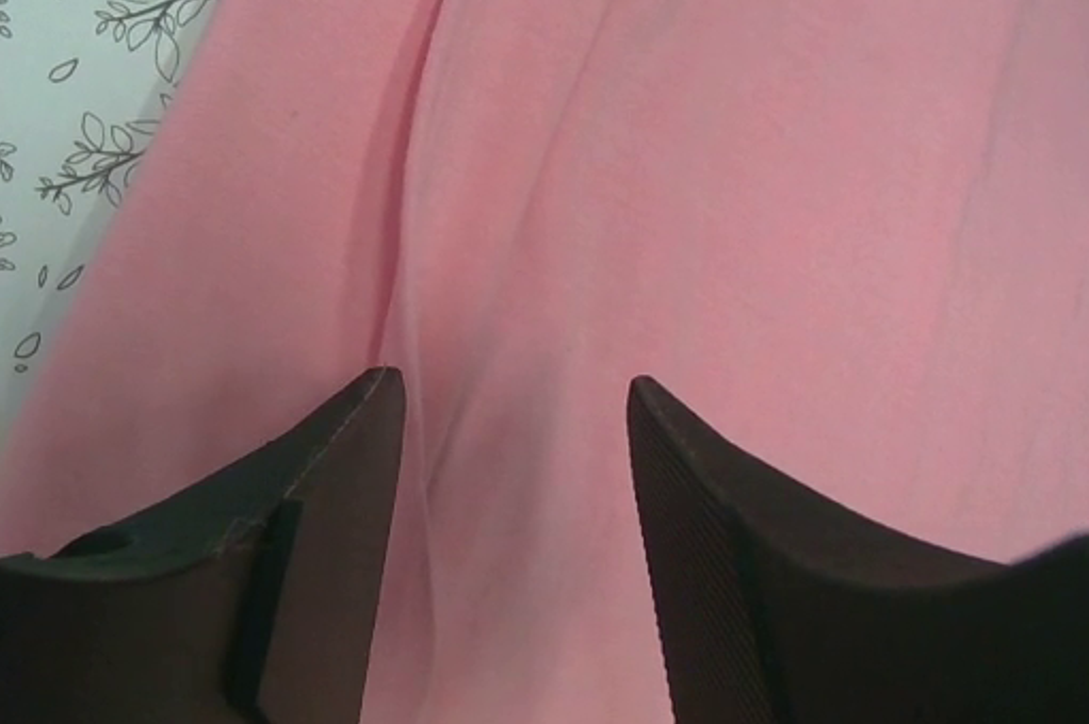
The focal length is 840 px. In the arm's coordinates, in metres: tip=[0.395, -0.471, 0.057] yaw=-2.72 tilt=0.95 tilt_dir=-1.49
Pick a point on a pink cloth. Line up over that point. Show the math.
Pink cloth: at (785, 94)
Where the gripper would land: (442, 372)
Gap right in the image: about 0.092 m
Gap up in the image: about 0.069 m
Image right, in the arm's axes = (cos(yaw), sin(yaw)) = (cos(-2.72), sin(-2.72)) = (-0.912, -0.409)
Image up, in the arm's axes = (-sin(yaw), cos(yaw)) = (0.409, -0.912)
Move = gap right * image right + gap up * image up = 0.092 * (-0.912, -0.409) + 0.069 * (0.409, -0.912) = (-0.056, -0.101) m
Target = tip + move = (0.395, -0.471) + (-0.056, -0.101) = (0.339, -0.572) m
Distance to move = sqrt((-0.056)^2 + (-0.101)^2) = 0.115 m
Lined up to begin with (within 0.02 m)? 0.115 >= 0.02, so no
